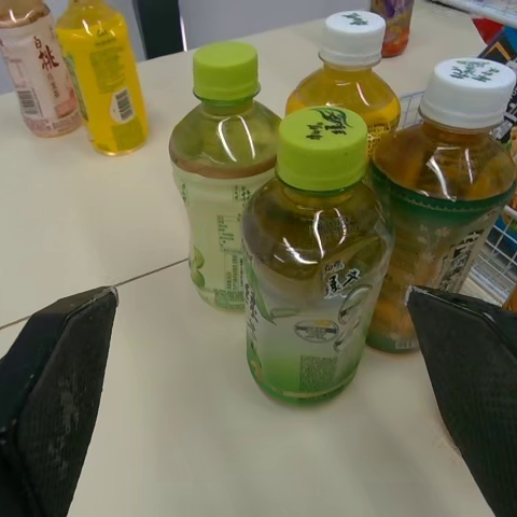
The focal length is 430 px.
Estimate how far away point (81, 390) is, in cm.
7.6
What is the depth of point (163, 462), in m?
0.215
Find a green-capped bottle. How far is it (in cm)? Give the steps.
Pixel: (317, 259)
Edges: (244, 257), (391, 251)
Apparent size = sqrt((391 - 244)^2 + (257 - 251)^2) = 147 px
Real size ≈ 5.8 cm
Distance from the camera = focal length * real size / apparent size = 430 * 5.8 / 147 = 17.0 cm
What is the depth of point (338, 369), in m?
0.208
